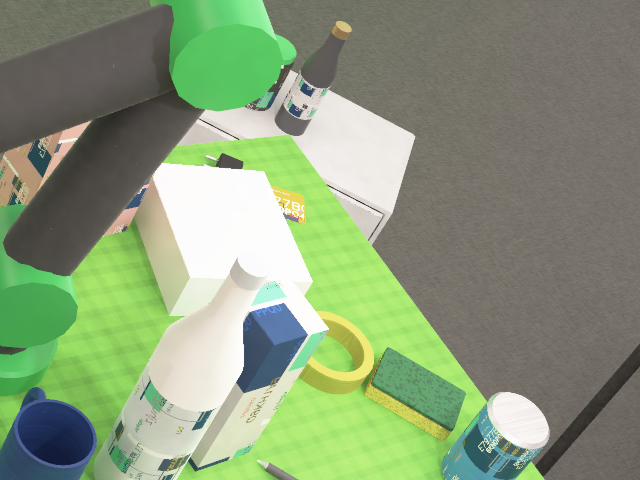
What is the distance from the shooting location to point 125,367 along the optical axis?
1.477m

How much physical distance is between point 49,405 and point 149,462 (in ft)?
0.344

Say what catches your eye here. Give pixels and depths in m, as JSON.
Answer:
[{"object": "box", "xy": [212, 231], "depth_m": 1.584}, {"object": "bottle", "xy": [183, 383], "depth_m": 1.245}]

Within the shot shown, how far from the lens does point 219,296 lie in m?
1.218

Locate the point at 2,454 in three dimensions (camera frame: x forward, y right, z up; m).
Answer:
(1.262, -0.276, -0.186)

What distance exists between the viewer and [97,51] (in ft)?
3.783

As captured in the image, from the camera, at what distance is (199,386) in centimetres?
124.4

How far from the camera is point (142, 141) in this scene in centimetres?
122.0

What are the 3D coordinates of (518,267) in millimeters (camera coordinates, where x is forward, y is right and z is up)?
(3450, 471, -65)

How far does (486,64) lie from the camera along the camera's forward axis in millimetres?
4076

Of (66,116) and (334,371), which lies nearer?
(66,116)

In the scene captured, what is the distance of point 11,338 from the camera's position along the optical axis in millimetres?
1337

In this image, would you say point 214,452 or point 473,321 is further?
point 473,321

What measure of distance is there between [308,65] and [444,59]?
1.516m

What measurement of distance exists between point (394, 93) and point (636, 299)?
80.8 cm

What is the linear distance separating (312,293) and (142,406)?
1.423 feet

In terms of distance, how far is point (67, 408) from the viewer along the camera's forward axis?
4.218 ft

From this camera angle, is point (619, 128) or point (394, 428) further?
point (619, 128)
